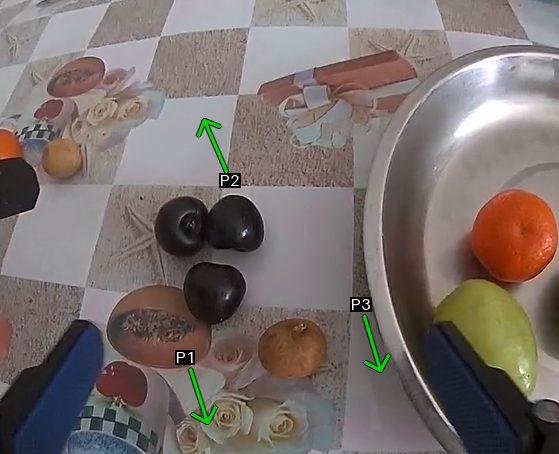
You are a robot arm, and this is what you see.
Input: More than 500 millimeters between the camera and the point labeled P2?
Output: No
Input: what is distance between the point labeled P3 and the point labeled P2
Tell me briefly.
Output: Estimated: 163 millimeters.
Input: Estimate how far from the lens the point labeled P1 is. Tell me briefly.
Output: Looks like 163 millimeters.
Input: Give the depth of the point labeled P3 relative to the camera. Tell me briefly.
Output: About 165 millimeters.
